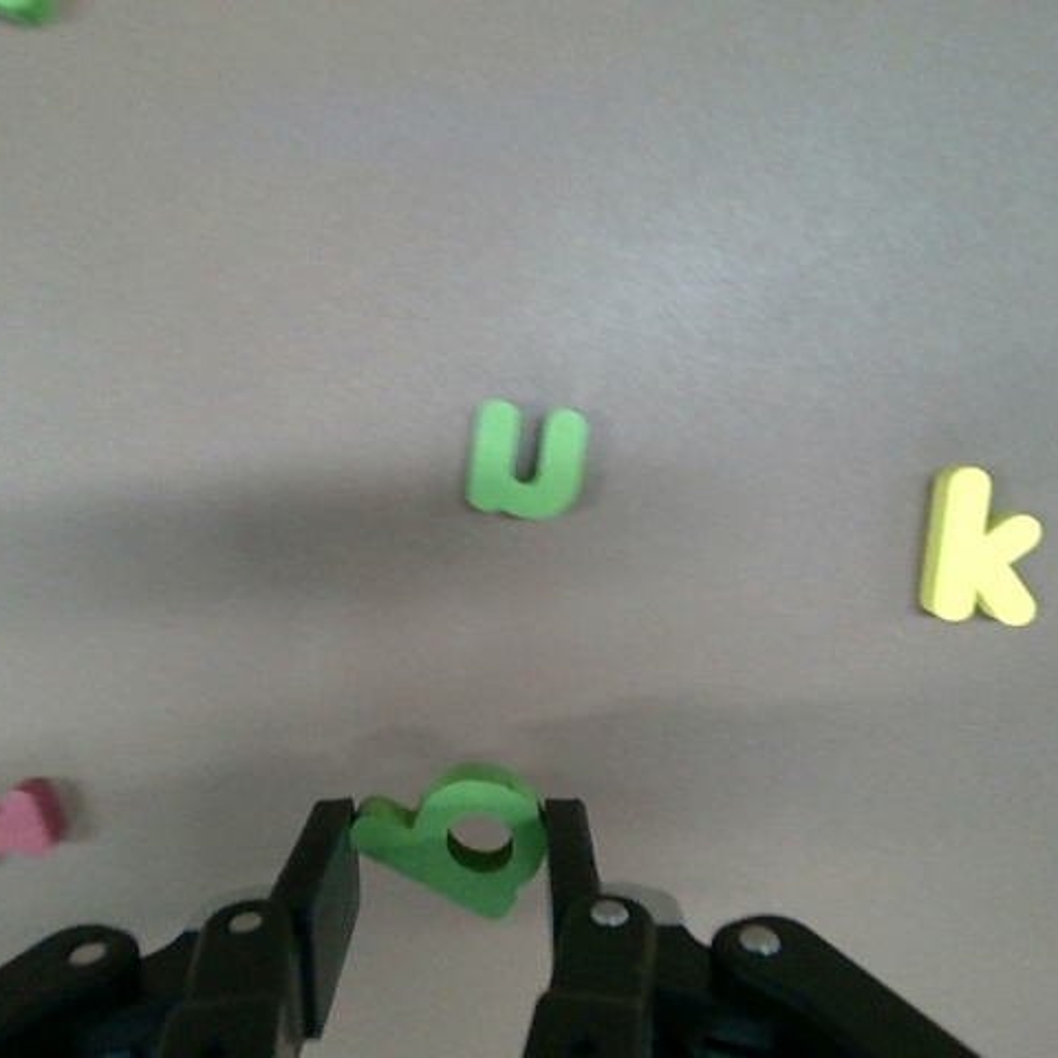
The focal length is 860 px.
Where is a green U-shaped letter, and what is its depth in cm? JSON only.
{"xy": [492, 486], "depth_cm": 18.2}
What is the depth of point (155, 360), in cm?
18.7
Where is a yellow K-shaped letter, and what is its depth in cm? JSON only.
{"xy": [968, 574], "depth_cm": 18.2}
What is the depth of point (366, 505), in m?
0.190
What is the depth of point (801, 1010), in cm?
9.5
